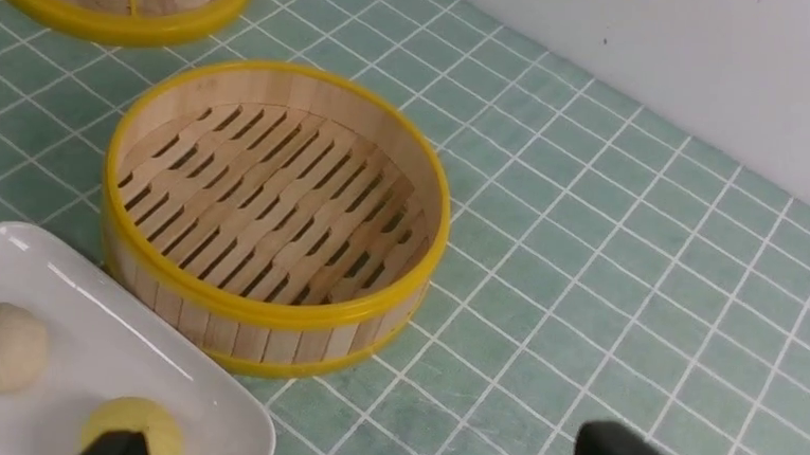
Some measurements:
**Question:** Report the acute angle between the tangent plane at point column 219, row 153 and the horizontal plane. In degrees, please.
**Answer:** 1°

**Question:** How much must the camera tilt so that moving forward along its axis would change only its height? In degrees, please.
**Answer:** 45°

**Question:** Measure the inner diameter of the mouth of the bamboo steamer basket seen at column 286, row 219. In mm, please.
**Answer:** 217 millimetres

